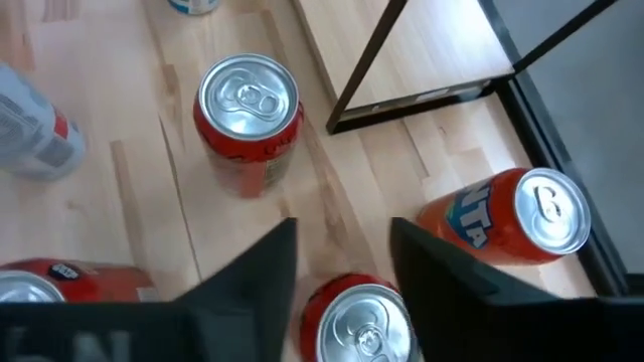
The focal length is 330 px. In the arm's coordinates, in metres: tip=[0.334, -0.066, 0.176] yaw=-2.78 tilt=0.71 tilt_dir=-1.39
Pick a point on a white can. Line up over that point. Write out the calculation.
White can: pixel (41, 139)
Spot straight below the gripper: (299, 268)
Gap right in the image ≈ -0.182 m
Gap up in the image ≈ 0.078 m
Image right, in the arm's axes = (cos(yaw), sin(yaw)) = (cos(-2.78), sin(-2.78)) = (-0.935, -0.354)
Image up, in the arm's axes = (-sin(yaw), cos(yaw)) = (0.354, -0.935)
Move = gap right × image right + gap up × image up = -0.182 × (-0.935, -0.354) + 0.078 × (0.354, -0.935) = (0.198, -0.009) m
Goal = tip + move = (0.334, -0.066) + (0.198, -0.009) = (0.532, -0.075) m
Distance to move = √(0.198² + (-0.009)²) = 0.198 m
Lined up to begin with (within 0.02 m)? 0.198 ≥ 0.02, so no
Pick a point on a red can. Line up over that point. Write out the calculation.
Red can: pixel (36, 280)
Spot straight below the gripper: (299, 268)
Gap right in the image ≈ -0.125 m
Gap up in the image ≈ -0.015 m
Image right, in the arm's axes = (cos(yaw), sin(yaw)) = (cos(-2.78), sin(-2.78)) = (-0.935, -0.354)
Image up, in the arm's axes = (-sin(yaw), cos(yaw)) = (0.354, -0.935)
Move = gap right × image right + gap up × image up = -0.125 × (-0.935, -0.354) + (-0.015) × (0.354, -0.935) = (0.112, 0.058) m
Goal = tip + move = (0.334, -0.066) + (0.112, 0.058) = (0.446, -0.008) m
Distance to move = √(0.112² + 0.058²) = 0.126 m
Lined up to begin with (within 0.02 m)? 0.126 ≥ 0.02, so no
